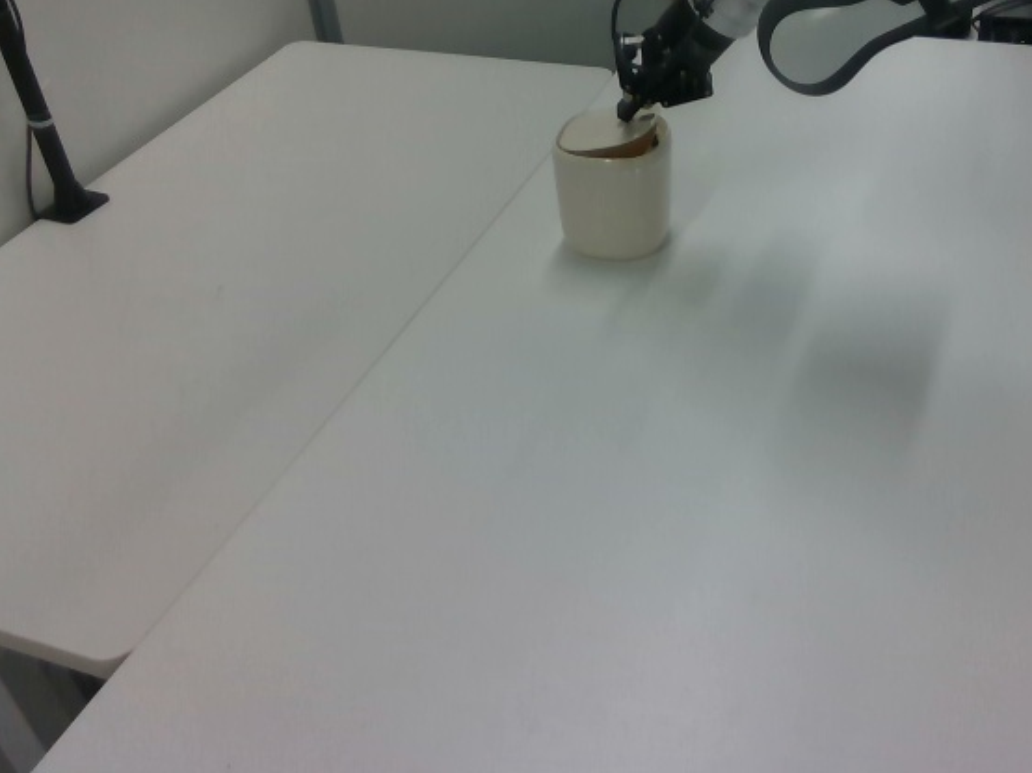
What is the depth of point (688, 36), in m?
1.14
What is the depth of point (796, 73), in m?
1.00
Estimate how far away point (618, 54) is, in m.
1.18
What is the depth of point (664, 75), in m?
1.21
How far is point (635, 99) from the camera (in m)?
1.24
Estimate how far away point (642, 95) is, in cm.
123.5
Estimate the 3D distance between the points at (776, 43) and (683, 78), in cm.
21.8
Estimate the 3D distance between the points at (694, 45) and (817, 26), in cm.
19.3
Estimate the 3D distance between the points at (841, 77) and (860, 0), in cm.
7.0
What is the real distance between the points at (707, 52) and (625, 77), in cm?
10.3
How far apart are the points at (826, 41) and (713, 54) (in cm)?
19.8
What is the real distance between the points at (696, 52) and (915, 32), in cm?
25.7
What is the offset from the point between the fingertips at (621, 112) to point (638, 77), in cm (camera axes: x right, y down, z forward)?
1.7, -3.1, -3.8
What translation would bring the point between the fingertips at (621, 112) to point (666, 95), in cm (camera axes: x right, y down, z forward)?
4.8, -1.2, -3.4
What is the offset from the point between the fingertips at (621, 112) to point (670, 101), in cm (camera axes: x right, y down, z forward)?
5.2, -0.6, -3.3
